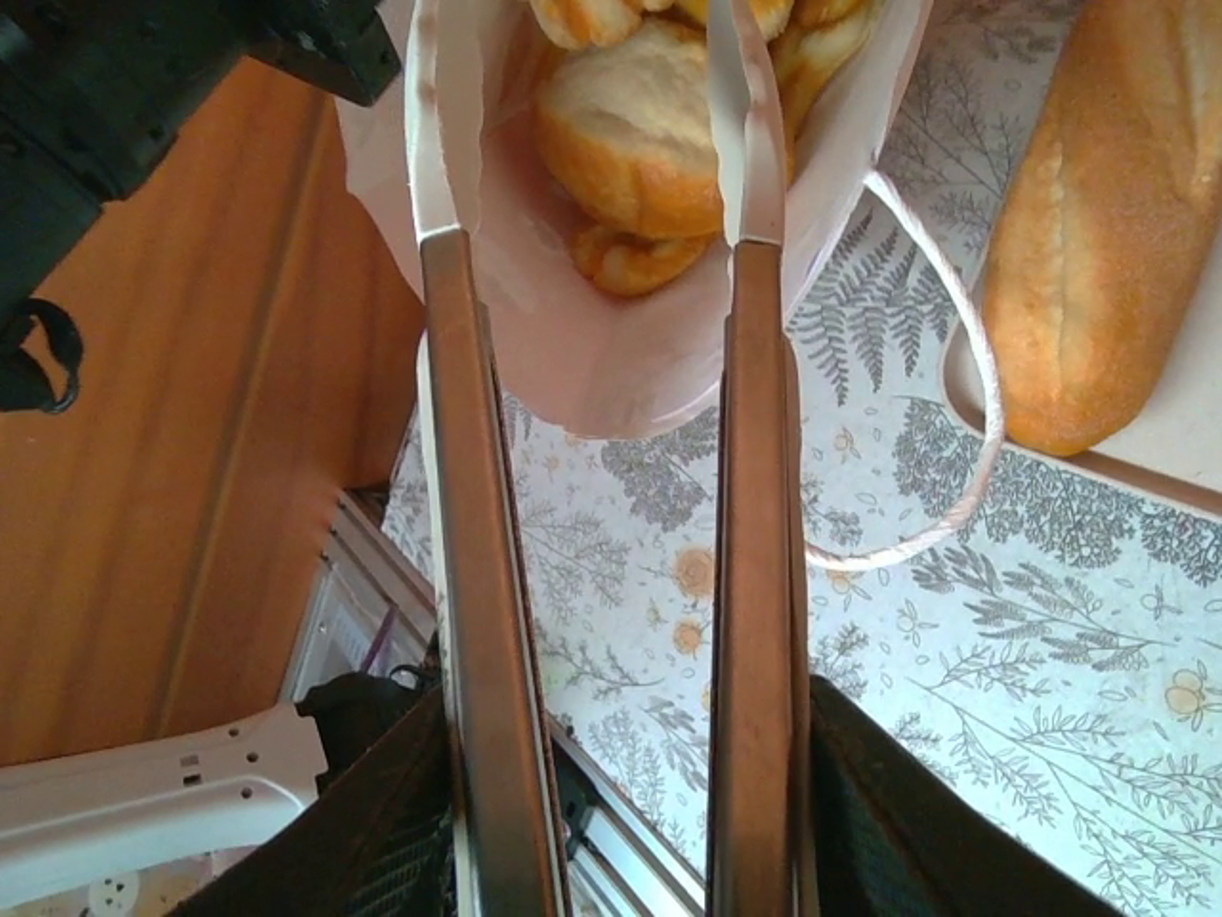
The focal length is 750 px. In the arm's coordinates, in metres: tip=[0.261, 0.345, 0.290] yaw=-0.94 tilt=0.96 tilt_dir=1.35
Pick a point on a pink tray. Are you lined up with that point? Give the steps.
Pink tray: pixel (1184, 449)
Going straight down, the gripper lands at: (629, 714)
Gap right in the image ≈ 0.036 m
Gap up in the image ≈ 0.069 m
Image right, in the arm's axes = (cos(yaw), sin(yaw)) = (cos(-0.94), sin(-0.94)) = (0.590, -0.808)
Image up, in the arm's axes = (-sin(yaw), cos(yaw)) = (0.808, 0.590)
Move = gap right * image right + gap up * image up = 0.036 * (0.590, -0.808) + 0.069 * (0.808, 0.590) = (0.077, 0.012) m
Goal = tip + move = (0.261, 0.345) + (0.077, 0.012) = (0.338, 0.357) m
Length of the move = sqrt(0.077^2 + 0.012^2) = 0.078 m
Lined up (within 0.02 m)? 0.078 >= 0.02, so no
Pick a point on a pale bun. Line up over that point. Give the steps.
Pale bun: pixel (631, 123)
Going straight down, the gripper lands at: (629, 714)
Gap right in the image ≈ -0.121 m
Gap up in the image ≈ 0.219 m
Image right, in the arm's axes = (cos(yaw), sin(yaw)) = (cos(-0.94), sin(-0.94)) = (0.590, -0.808)
Image up, in the arm's axes = (-sin(yaw), cos(yaw)) = (0.808, 0.590)
Move = gap right * image right + gap up * image up = -0.121 * (0.590, -0.808) + 0.219 * (0.808, 0.590) = (0.106, 0.227) m
Goal = tip + move = (0.261, 0.345) + (0.106, 0.227) = (0.367, 0.572) m
Length of the move = sqrt(0.106^2 + 0.227^2) = 0.251 m
Lined up already (within 0.02 m)? 0.251 >= 0.02, so no
